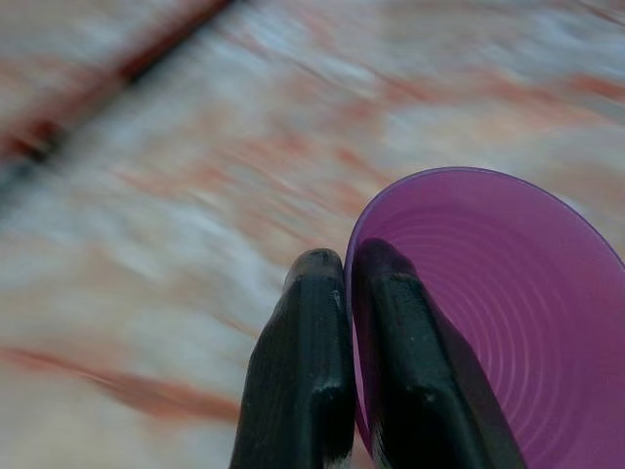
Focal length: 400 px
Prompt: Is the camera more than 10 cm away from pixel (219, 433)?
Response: Yes

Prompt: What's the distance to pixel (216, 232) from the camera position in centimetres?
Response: 27.9

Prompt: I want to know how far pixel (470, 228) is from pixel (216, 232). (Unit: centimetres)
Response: 19.0

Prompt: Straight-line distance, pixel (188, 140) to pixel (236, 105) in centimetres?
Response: 7.0

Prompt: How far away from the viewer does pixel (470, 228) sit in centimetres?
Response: 13.1

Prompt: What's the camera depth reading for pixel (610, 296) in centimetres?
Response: 11.8

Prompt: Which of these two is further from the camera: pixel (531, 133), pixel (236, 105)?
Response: pixel (236, 105)

